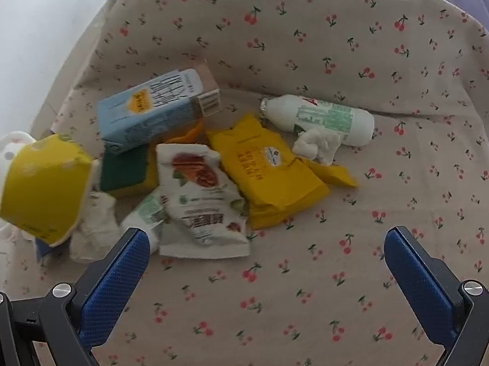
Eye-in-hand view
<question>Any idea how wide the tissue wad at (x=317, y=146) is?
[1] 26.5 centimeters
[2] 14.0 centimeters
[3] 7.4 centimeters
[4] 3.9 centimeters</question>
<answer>4</answer>
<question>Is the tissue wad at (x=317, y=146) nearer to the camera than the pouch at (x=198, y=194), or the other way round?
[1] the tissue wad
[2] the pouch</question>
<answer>2</answer>
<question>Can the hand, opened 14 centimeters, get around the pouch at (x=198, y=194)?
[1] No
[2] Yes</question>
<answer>2</answer>
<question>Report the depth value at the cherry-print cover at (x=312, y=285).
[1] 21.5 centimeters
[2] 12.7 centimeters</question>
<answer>1</answer>
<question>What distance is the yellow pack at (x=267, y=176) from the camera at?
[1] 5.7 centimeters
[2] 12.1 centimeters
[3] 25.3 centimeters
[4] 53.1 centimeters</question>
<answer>3</answer>
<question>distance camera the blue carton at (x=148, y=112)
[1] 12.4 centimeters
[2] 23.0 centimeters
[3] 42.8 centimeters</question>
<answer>2</answer>
